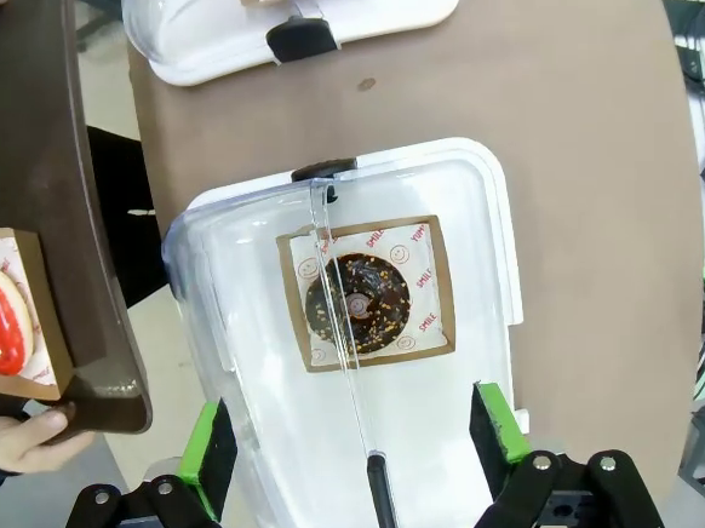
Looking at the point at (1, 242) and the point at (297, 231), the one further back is the point at (297, 231).
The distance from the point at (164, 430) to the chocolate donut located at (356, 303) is 1473 mm.
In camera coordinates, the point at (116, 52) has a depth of 1218 mm.
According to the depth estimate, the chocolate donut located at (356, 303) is 393 mm from the camera.
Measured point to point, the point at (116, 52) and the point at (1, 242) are 1324 mm apart.
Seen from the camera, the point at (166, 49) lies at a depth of 379 mm.
